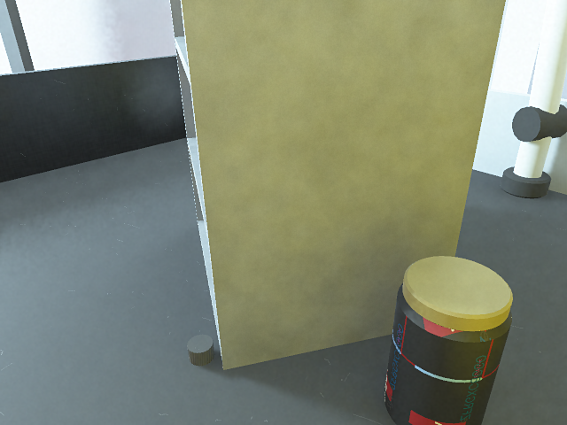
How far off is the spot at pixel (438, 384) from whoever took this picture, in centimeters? 31.8 cm
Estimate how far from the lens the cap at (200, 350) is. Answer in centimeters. 43.2 cm
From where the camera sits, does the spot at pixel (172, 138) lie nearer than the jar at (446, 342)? nope
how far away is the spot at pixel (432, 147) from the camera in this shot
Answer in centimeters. 37.8 cm
